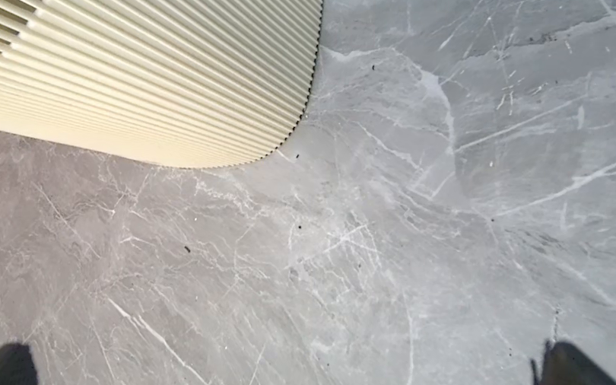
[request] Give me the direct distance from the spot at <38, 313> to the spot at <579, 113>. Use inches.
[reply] 18.0 inches.
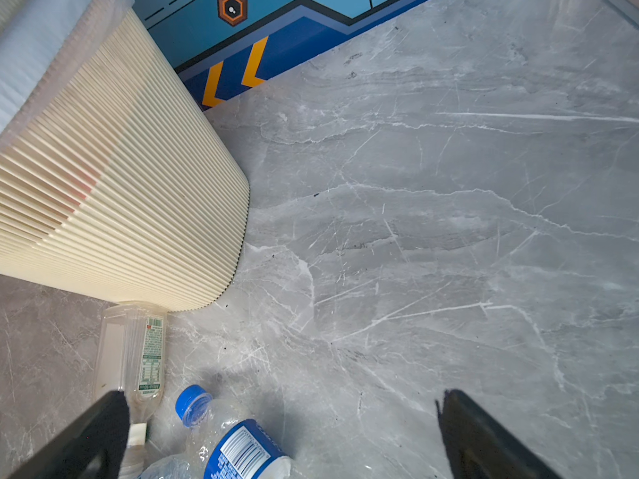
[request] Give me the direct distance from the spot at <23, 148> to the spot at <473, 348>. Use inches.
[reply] 13.4 inches.
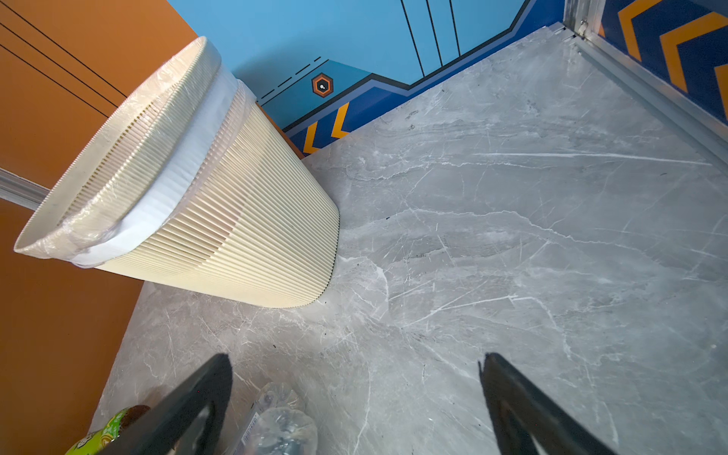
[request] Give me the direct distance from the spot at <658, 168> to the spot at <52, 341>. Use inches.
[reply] 44.0 inches.
